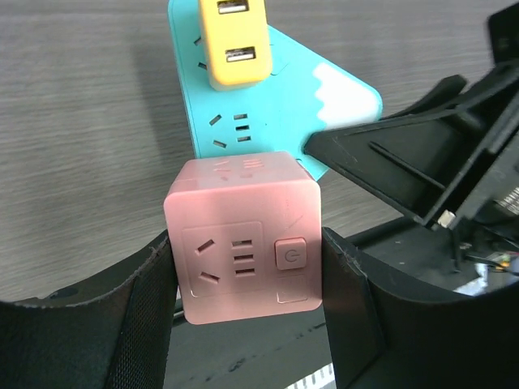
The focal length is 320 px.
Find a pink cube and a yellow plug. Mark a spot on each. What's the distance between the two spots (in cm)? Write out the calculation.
Pink cube: at (242, 212), depth: about 11.6 cm
Yellow plug: at (233, 24), depth: about 12.5 cm
Gap across the image: about 7.4 cm
Depth gap = 12.5 - 11.6 = 0.9 cm
Straight-line distance = sqrt(gap across the image^2 + depth gap^2) = sqrt(7.4^2 + 0.9^2) = 7.5 cm
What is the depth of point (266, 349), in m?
0.299
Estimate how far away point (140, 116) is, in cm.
24.4
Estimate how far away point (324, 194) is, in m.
0.325
